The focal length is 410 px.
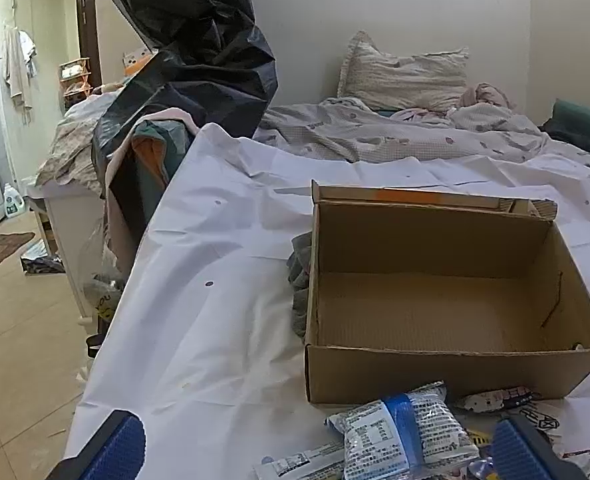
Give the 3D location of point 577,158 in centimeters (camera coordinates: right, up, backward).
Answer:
(88.9, 29.5, -107.3)

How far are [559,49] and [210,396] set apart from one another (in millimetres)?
2032

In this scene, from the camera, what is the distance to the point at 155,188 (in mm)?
683

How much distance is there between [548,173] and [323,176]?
55.6 cm

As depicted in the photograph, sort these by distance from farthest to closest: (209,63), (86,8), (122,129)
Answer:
(86,8) → (209,63) → (122,129)

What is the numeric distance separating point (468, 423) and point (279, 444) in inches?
6.76

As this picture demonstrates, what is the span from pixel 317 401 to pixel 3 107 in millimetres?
3214

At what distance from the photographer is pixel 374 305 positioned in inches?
18.02

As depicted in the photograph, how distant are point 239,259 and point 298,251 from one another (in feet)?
0.326

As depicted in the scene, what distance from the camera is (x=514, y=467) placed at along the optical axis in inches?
3.24

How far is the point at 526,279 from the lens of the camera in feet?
1.540

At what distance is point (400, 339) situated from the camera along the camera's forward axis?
419mm

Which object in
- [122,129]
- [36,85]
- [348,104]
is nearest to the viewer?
[122,129]

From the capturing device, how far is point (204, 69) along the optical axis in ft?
3.115

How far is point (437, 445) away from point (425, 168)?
89.4 centimetres

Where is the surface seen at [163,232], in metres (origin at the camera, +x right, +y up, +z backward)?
(-0.191, 0.015, -0.576)

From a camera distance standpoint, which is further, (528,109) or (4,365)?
(528,109)

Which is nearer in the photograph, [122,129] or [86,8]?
[122,129]

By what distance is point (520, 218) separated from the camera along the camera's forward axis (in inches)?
16.37

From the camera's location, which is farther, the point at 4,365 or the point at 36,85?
the point at 36,85

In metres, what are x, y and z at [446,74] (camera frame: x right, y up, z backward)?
(0.666, 0.768, -1.666)

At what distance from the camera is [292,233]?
68.9 centimetres

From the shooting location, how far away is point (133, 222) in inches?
28.40
